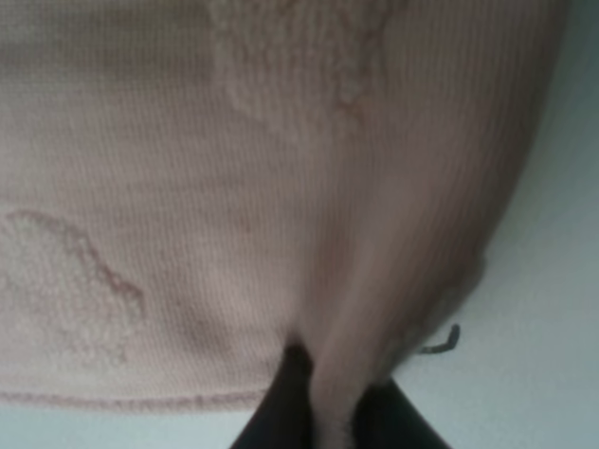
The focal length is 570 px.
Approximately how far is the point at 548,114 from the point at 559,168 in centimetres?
1.1

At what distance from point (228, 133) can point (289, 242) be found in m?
0.025

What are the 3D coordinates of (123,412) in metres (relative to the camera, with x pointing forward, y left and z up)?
(0.135, 0.041, -0.044)

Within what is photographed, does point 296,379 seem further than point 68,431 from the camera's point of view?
No

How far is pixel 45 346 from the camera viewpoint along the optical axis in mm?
123

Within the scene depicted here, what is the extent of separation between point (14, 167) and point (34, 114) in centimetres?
1.1

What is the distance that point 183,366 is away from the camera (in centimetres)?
12.4

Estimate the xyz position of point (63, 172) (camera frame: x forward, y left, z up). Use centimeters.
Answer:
(10.7, 4.3, 0.9)

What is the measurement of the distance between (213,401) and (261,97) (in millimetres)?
70

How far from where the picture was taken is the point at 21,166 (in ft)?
0.348

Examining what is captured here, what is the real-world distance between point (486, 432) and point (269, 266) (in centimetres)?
6.9

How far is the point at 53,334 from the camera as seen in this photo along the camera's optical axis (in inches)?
4.77

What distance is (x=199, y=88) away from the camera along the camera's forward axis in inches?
3.95

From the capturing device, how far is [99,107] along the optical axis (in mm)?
101

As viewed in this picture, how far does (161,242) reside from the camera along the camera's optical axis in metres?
0.112

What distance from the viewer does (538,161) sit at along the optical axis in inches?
4.23

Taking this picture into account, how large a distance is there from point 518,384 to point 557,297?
0.94 inches

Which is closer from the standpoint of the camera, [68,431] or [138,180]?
[138,180]

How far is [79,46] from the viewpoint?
0.098 meters

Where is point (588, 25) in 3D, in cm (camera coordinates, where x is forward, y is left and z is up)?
(9.6, -4.8, 3.3)

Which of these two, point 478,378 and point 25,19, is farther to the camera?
point 478,378
